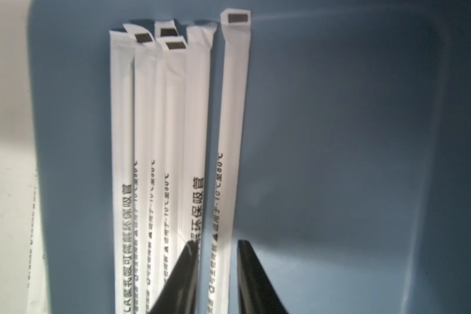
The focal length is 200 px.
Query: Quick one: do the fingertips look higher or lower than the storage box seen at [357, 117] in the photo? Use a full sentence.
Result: In the photo, the fingertips appear lower than the storage box seen at [357, 117].
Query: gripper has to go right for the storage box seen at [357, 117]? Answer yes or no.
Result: yes
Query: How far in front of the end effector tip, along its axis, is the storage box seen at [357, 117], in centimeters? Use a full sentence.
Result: The approach-axis offset between the TCP and the storage box seen at [357, 117] is 2.4 cm.
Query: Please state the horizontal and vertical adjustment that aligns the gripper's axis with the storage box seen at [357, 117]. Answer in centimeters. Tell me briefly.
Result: Shift 6.7 cm right and 5.6 cm up.
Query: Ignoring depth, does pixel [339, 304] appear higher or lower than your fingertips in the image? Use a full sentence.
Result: Pixel [339, 304] is lower in the image.
